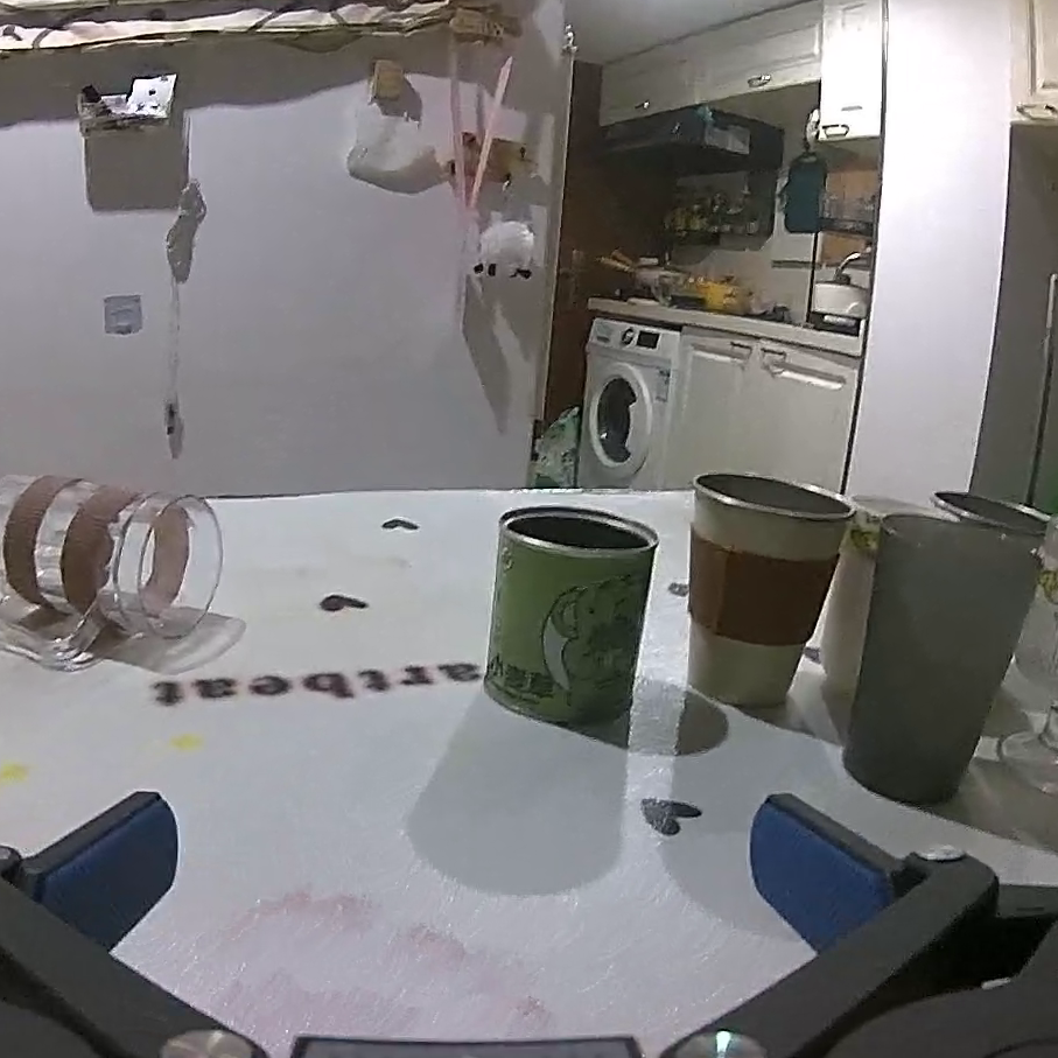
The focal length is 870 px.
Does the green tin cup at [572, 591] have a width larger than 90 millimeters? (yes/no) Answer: no
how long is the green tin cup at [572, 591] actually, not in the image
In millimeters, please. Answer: 104 millimeters
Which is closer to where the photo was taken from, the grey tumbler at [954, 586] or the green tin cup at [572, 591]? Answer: the grey tumbler
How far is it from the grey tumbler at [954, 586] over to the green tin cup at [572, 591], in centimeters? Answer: 15.9 centimeters
